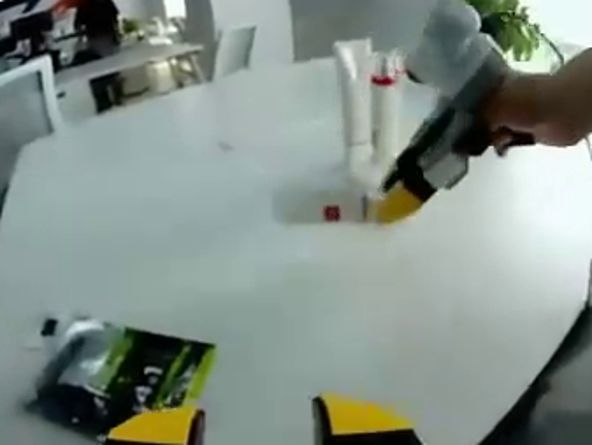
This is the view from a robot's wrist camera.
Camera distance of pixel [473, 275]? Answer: 34.4 cm
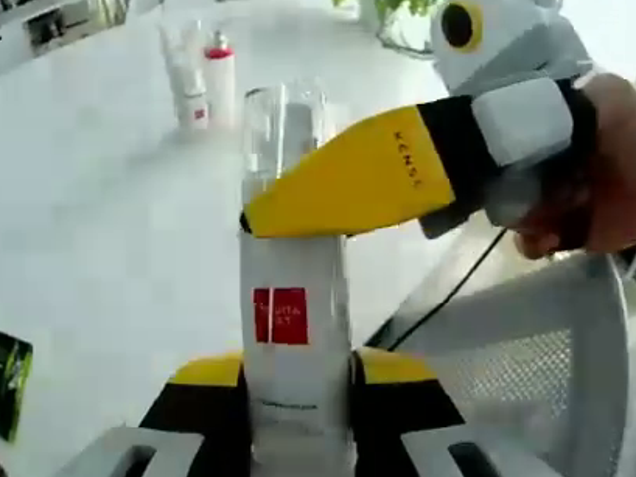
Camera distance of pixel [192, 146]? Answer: 43.7 cm
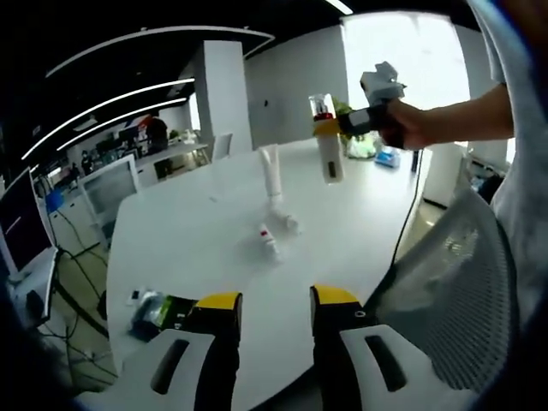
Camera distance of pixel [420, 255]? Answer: 23.1 cm
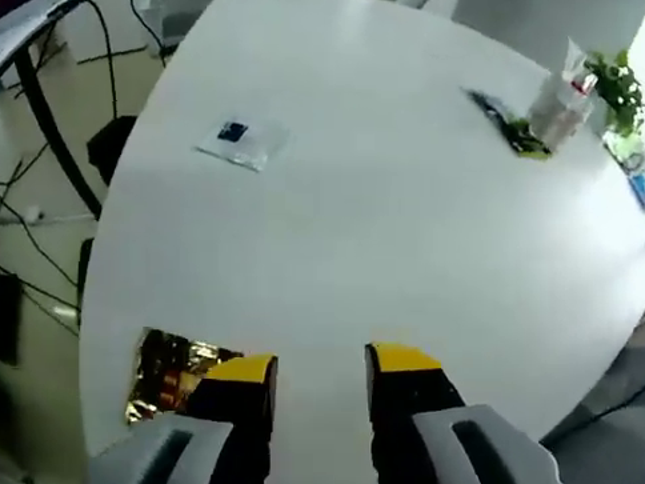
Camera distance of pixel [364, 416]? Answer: 13.6 cm
